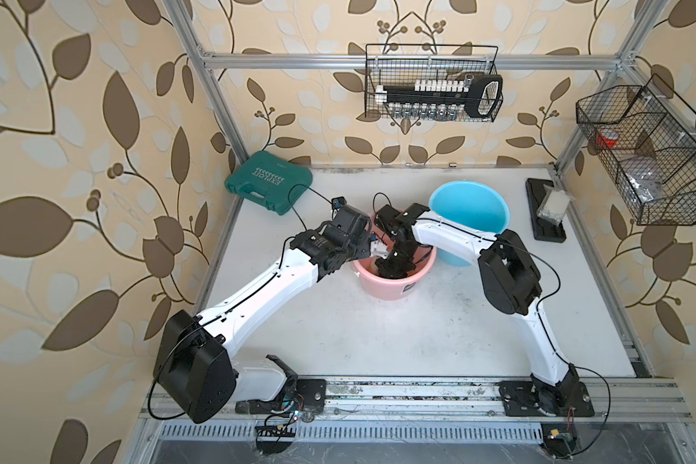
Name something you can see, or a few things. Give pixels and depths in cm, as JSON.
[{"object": "black tray with plastic bag", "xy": [548, 205], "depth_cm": 104.0}, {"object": "silver foil bag", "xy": [647, 185], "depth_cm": 73.4}, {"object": "black socket set holder", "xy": [480, 95], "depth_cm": 85.3}, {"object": "green plastic tool case", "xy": [273, 179], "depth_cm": 112.3}, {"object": "aluminium front rail", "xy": [350, 401], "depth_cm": 75.6}]
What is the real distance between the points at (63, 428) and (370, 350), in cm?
58.1
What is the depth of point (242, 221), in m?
1.104
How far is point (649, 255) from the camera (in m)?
0.859
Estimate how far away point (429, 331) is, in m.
0.856
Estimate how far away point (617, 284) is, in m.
0.975
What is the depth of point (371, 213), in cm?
81.2
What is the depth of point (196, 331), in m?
0.416
